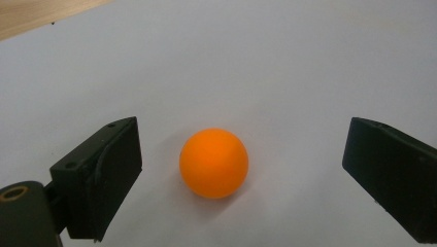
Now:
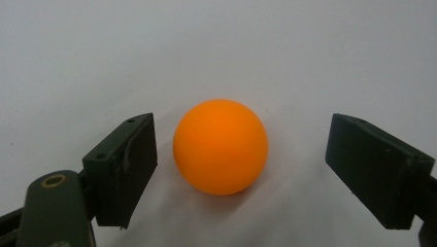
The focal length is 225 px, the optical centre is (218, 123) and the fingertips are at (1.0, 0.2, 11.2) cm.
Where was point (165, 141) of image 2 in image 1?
[171, 156]
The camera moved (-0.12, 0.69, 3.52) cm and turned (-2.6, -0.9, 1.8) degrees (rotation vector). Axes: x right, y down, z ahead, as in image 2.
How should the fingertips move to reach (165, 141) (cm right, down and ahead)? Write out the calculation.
In image 1: (171, 156)
Lens distortion: small
With the camera's turn undone = (171, 156) rotated by (2.6, 0.9, -1.8) degrees = (176, 147)
Shift in x = 176 - 165 = 11 px
Pixels from centre = 176 - 218 = -42 px
Depth = (focal length × move right - pixels from centre × move ahead) / shift = (225 × (-0.12) - (-42) × 3.52) / 11 = (-27 - (-147.84)) / 11 = 120.84 / 11 = 11.0 cm
Right of the camera = (x - centre x) × depth / focal length = (165 - 218) × 11.0 / 225 = -2.6 cm
Down from the camera = (y - centre y) × depth / focal length = (141 - 123) × 11.0 / 225 = 0.9 cm
From the fingertips = (right, down, depth) - fingertips = (-2.6, 0.9, 11.0) - (1.0, 0.2, 11.2) = (-3.6, 0.7, -0.2) cm
Between the fingers? maybe
